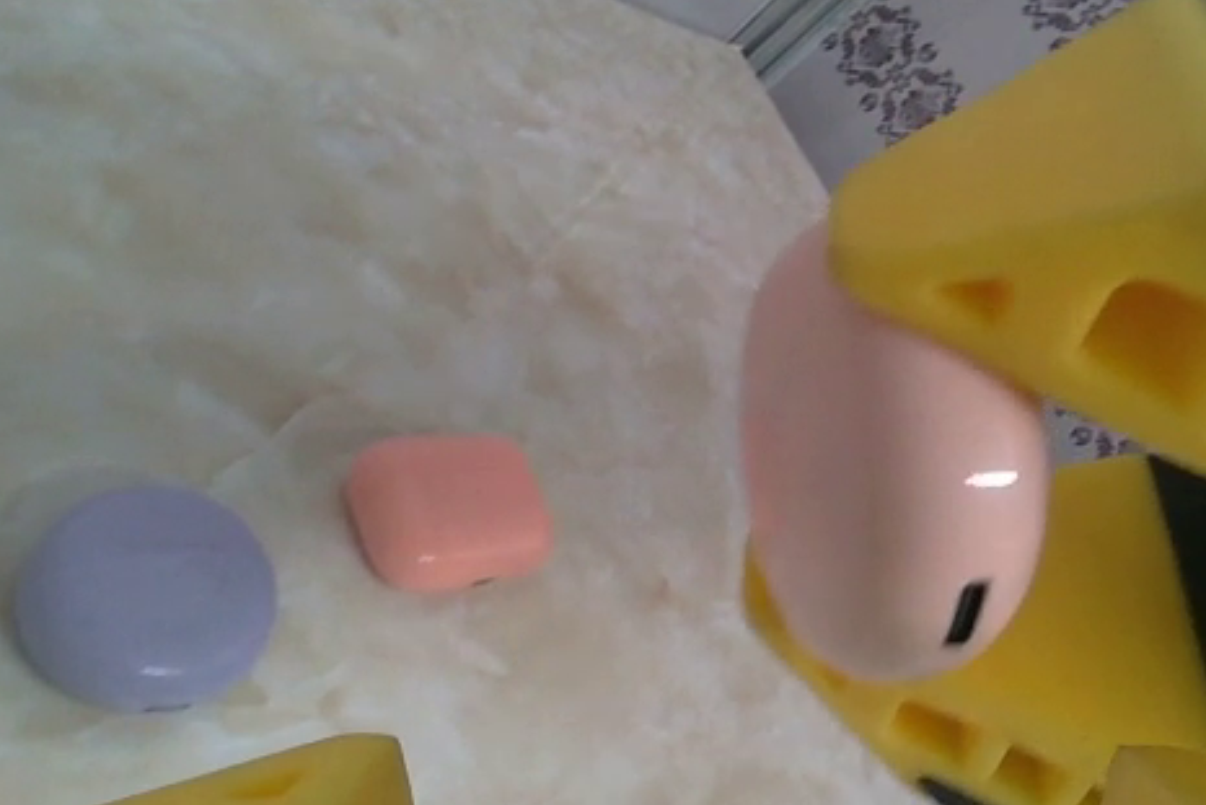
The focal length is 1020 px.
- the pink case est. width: 36 millimetres.
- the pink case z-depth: 89 millimetres.
